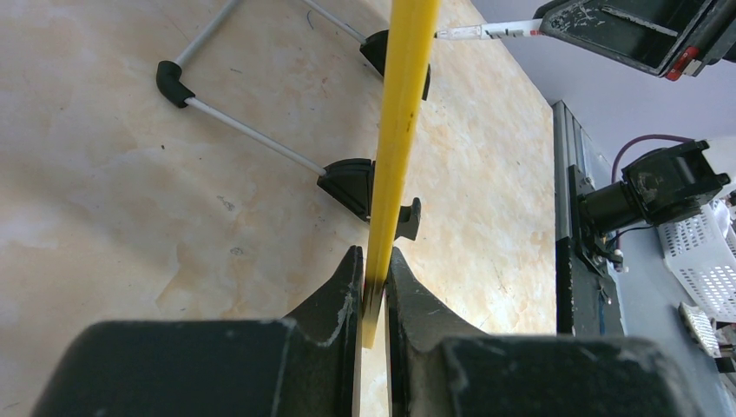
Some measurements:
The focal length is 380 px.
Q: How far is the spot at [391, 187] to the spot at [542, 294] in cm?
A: 35
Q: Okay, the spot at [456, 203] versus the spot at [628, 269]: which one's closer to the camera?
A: spot at [456, 203]
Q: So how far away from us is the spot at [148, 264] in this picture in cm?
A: 16
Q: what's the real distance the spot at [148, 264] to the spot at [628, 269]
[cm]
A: 67
